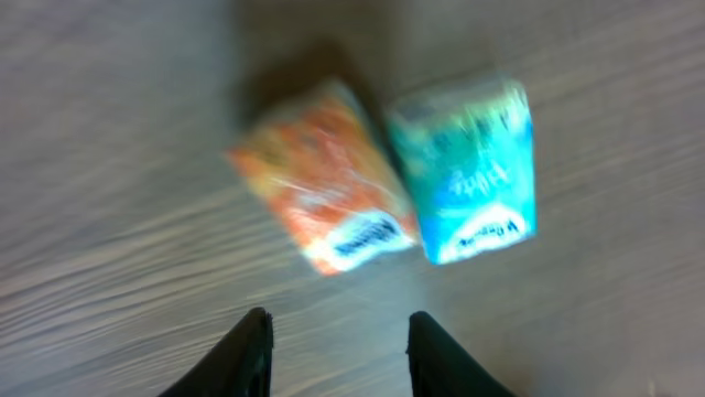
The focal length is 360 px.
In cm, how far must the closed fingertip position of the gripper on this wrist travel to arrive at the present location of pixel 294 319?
13.6

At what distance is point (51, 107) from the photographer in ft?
0.46

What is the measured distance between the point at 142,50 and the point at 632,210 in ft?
0.83

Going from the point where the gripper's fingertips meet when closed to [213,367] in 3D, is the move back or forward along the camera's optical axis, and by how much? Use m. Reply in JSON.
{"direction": "back", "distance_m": 0.032}

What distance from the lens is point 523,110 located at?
131 millimetres

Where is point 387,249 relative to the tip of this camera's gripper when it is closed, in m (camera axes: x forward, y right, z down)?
(0.069, 0.017, -0.011)

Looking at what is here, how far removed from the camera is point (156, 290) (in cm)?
19.7

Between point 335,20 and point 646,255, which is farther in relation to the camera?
point 646,255

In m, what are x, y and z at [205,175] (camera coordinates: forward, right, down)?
(0.162, -0.066, -0.010)

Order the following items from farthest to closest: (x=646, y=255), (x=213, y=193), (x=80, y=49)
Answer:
(x=646, y=255) > (x=213, y=193) > (x=80, y=49)

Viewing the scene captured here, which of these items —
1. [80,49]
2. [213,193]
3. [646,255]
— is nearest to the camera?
[80,49]

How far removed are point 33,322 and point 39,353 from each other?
29 mm

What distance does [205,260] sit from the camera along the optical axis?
7.45 inches

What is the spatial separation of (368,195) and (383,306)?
0.343 ft

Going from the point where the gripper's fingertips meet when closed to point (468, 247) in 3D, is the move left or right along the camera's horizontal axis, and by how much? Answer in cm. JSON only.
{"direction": "right", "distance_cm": 5.5}

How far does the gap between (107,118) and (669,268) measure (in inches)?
12.89

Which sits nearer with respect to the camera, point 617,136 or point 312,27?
point 312,27

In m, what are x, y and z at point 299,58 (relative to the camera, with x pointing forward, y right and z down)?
(0.139, -0.020, -0.054)

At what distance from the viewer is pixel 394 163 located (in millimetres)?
148

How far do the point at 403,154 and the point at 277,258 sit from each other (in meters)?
0.09

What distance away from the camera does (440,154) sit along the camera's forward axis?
0.14 m

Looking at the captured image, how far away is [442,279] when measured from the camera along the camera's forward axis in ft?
0.70

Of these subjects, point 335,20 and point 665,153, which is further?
point 665,153

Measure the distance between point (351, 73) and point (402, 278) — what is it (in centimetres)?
12.2

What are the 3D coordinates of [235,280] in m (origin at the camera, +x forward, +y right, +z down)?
(0.199, -0.064, 0.047)

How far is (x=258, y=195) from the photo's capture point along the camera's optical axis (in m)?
0.17

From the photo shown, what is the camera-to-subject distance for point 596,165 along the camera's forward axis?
180mm
